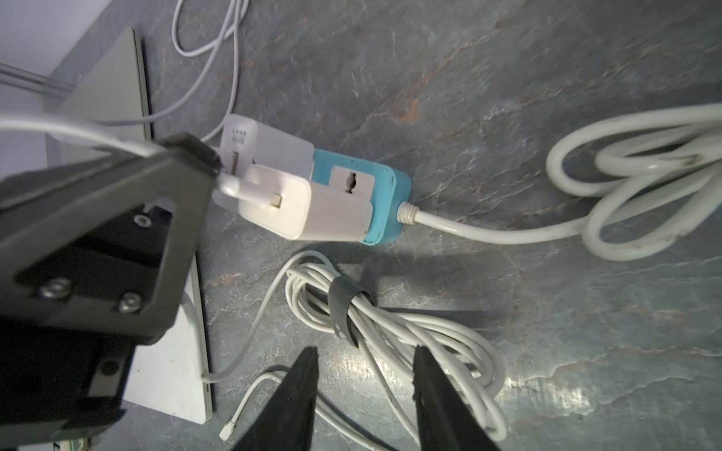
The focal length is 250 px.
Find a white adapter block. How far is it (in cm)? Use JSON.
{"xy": [319, 213], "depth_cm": 11.7}
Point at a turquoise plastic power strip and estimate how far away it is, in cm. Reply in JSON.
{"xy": [392, 183], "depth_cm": 15.1}
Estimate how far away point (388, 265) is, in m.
0.187
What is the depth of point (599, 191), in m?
0.131
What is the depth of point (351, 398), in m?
0.204
